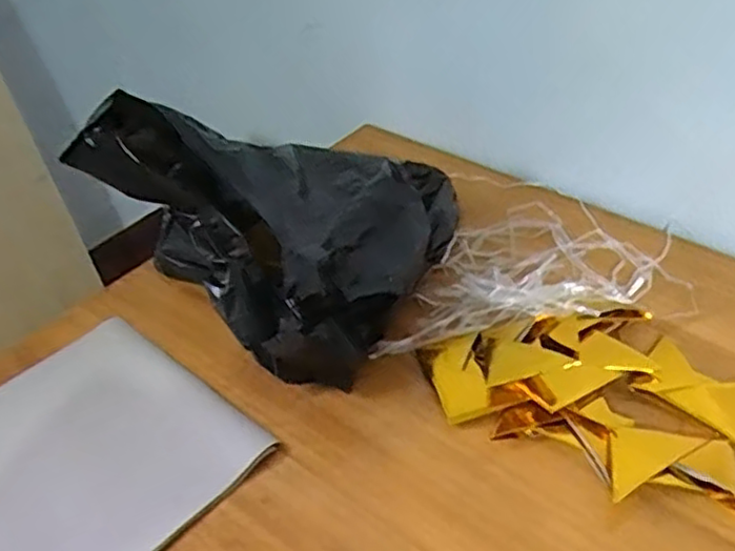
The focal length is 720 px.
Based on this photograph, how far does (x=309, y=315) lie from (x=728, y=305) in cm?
39.6

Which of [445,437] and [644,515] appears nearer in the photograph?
[644,515]

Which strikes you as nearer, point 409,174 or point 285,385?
point 285,385

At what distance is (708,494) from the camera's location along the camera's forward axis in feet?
1.734

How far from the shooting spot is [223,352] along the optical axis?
660mm

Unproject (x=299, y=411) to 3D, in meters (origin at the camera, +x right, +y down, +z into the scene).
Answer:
(-0.058, 0.116, 0.612)

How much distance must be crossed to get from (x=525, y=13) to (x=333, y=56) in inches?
11.78

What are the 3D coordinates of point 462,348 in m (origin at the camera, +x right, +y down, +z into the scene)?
(0.086, 0.066, 0.648)

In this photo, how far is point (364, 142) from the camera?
92.4cm

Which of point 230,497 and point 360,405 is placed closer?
point 230,497

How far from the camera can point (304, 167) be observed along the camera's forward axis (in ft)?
2.660

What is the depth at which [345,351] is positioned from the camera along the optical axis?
624 millimetres

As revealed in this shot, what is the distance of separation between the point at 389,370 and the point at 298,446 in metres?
0.111

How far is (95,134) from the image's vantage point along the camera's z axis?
0.642m

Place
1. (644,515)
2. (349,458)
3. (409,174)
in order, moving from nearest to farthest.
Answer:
(644,515) → (349,458) → (409,174)

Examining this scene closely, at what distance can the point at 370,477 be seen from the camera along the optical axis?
0.558 m

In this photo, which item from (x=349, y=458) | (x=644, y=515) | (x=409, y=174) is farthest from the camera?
(x=409, y=174)

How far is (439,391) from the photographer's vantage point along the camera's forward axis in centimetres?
62.4

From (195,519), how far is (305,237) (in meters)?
0.271

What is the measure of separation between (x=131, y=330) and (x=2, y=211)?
59.3cm

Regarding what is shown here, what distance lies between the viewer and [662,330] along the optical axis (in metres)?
0.649

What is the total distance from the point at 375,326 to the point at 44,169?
2.321 feet

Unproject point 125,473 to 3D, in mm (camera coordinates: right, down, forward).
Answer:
(-196, 160, 582)
